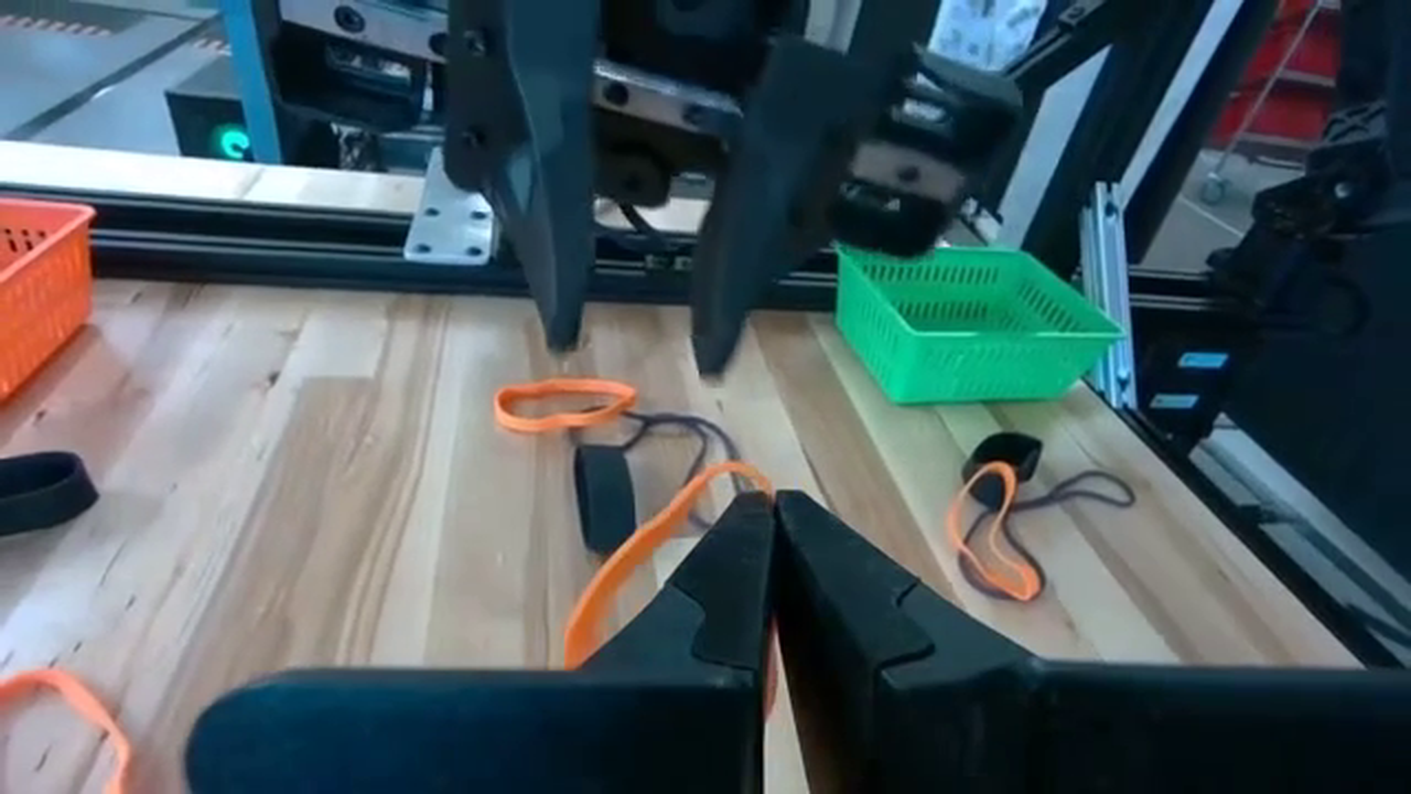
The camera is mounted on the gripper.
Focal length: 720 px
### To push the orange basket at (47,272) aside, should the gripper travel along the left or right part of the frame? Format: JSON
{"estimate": "left"}

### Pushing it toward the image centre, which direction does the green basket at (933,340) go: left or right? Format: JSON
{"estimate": "left"}

